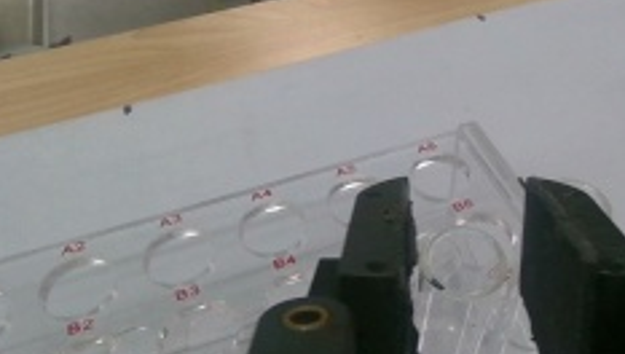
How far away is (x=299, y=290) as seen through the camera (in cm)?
14.0

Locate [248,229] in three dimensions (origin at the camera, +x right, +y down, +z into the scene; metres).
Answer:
(-0.016, 0.014, 0.155)

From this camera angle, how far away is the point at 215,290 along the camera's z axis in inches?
5.61

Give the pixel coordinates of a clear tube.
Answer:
[465,282]

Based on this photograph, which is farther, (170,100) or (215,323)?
(170,100)

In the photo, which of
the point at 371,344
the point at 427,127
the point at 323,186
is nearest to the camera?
the point at 371,344

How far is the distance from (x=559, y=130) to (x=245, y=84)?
15.9cm

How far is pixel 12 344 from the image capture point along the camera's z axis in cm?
13.9

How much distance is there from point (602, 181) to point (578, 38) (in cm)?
10.9

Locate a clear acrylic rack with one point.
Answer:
(108, 288)

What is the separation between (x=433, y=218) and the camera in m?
0.146

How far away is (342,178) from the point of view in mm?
163

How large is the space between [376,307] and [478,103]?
23.0 centimetres

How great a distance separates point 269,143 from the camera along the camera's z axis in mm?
280

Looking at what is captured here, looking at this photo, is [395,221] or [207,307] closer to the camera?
[395,221]

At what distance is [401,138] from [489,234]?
0.140 metres

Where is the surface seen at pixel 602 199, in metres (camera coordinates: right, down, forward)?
(0.124, 0.009, 0.234)

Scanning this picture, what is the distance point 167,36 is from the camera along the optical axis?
1.266ft

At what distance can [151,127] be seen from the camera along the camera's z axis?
0.297m
